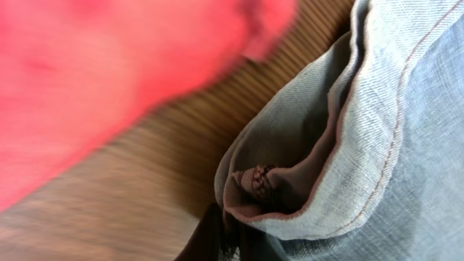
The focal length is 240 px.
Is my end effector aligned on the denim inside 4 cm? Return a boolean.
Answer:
False
